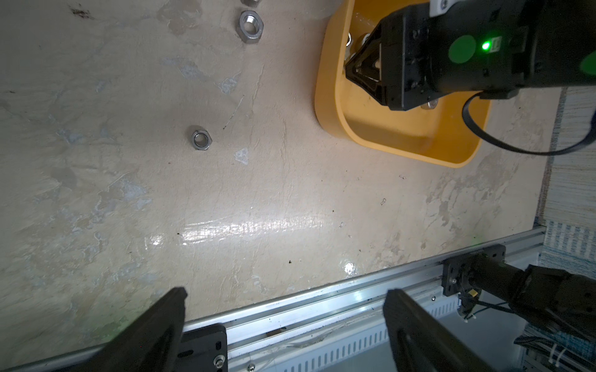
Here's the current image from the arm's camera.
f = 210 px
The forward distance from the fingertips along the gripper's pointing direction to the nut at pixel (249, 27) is eight inches.
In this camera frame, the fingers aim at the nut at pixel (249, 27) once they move up.
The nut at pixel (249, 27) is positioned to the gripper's left.
